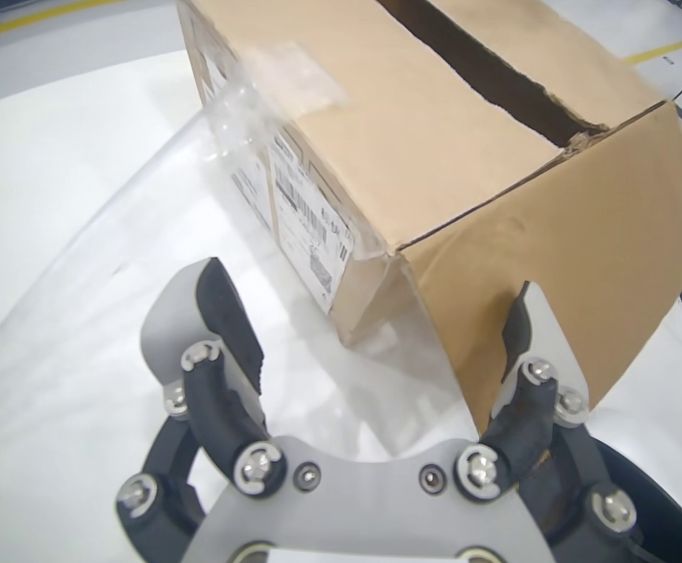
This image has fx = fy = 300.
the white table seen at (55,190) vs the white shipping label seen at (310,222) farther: the white table
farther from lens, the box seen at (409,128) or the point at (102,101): the point at (102,101)
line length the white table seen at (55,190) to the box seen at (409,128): 33.8 cm
